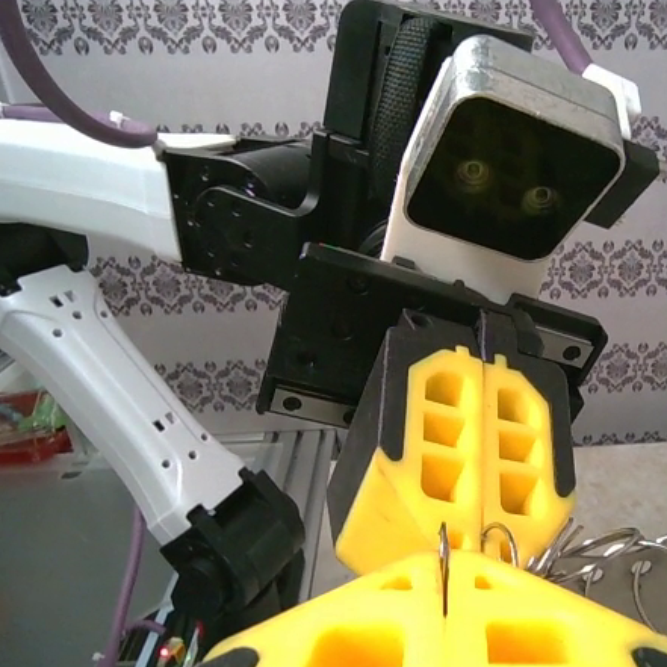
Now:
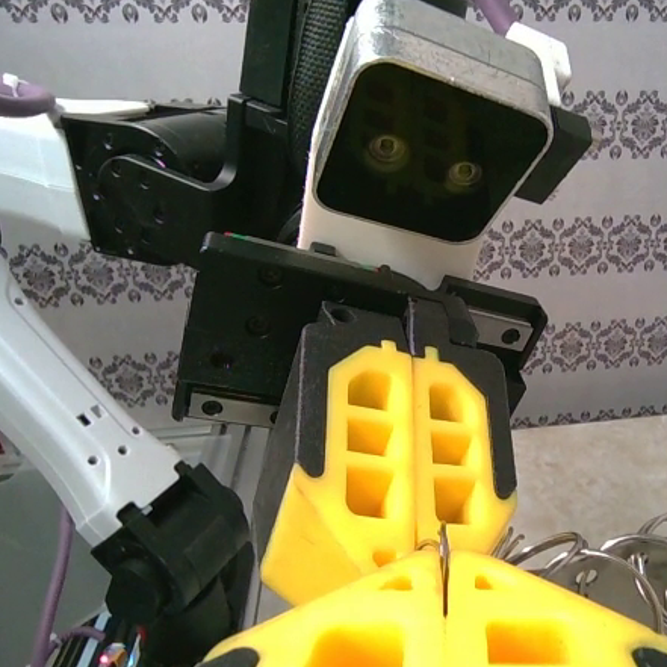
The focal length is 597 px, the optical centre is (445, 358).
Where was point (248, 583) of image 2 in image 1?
[299, 585]
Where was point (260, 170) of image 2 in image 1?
[340, 197]
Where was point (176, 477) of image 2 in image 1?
[240, 482]
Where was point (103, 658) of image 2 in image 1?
[163, 651]
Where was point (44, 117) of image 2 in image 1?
[147, 151]
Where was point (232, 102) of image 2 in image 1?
[316, 136]
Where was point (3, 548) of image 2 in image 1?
[72, 541]
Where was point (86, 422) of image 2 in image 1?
[161, 428]
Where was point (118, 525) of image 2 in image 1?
[188, 526]
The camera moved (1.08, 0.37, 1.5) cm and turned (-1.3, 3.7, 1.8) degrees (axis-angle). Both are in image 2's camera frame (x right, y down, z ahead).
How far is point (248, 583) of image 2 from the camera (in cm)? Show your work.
Match in image 1: (299, 585)
Lens distortion: small
With the camera's turn undone = (299, 585) rotated by (1.3, -3.7, -1.8) degrees = (266, 579)
Disparity in x = 266 - 248 = 18 px
Pixels from centre = 266 - 445 = -179 px
Depth = (focal length * move right - pixels from centre * move ahead) / disparity = (597 * 1.08 - (-179) * 1.5) / 18 = (644.76 - (-268.5)) / 18 = 913.26 / 18 = 50.7 cm
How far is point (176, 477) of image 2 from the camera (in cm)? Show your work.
Match in image 1: (240, 482)
Lens distortion: small
With the camera's turn undone = (240, 482) rotated by (1.3, -3.7, -1.8) degrees = (201, 478)
Disparity in x = 201 - 176 = 25 px
Pixels from centre = 201 - 445 = -244 px
Depth = (focal length * move right - pixels from centre * move ahead) / disparity = (597 * 1.08 - (-244) * 1.5) / 25 = (644.76 - (-366)) / 25 = 1010.76 / 25 = 40.4 cm
